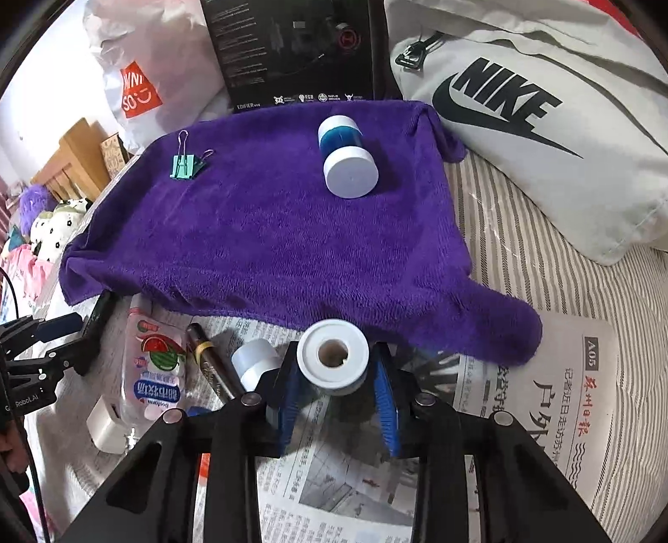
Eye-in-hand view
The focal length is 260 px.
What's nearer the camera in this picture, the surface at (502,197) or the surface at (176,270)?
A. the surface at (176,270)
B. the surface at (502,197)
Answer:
A
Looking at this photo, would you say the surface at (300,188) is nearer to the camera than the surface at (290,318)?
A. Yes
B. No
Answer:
B
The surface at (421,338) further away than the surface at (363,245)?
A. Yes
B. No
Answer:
B
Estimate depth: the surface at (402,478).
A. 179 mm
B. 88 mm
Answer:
B
